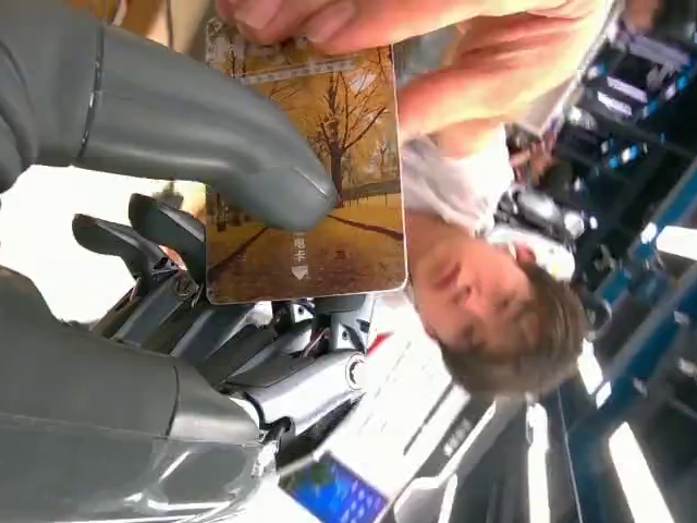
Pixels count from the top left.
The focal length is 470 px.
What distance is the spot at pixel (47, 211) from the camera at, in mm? Roughly 466 millimetres.
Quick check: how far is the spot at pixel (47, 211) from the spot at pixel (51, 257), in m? Roughly 0.063 metres.
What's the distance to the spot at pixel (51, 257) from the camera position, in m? Roughly 0.503 metres.
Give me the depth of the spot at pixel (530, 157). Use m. Roughly 2.836 metres.
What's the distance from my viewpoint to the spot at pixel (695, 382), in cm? Roughly 218.2 centimetres.
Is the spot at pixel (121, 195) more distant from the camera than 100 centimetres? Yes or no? No.
